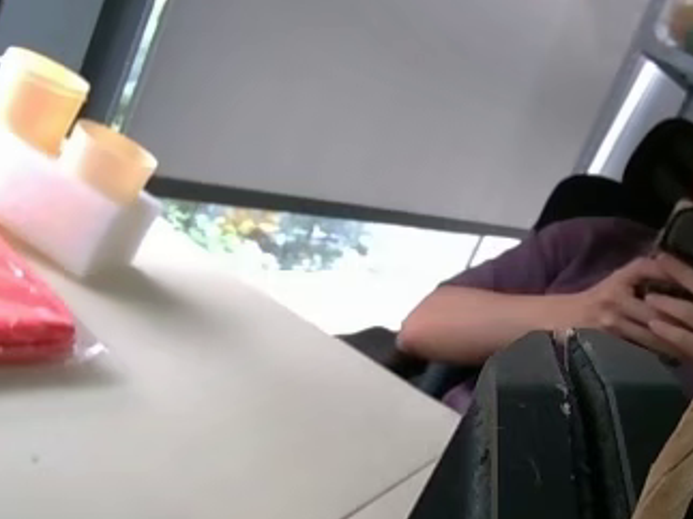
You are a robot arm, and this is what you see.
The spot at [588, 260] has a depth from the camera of 1044 mm.
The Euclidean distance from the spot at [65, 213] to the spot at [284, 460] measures 240 mm.
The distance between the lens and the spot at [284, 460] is 511 mm.
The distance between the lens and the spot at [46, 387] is 485 mm.
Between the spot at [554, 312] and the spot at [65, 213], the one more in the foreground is the spot at [65, 213].
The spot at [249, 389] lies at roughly 581 mm from the camera.
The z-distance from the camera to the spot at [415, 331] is 1039 mm.
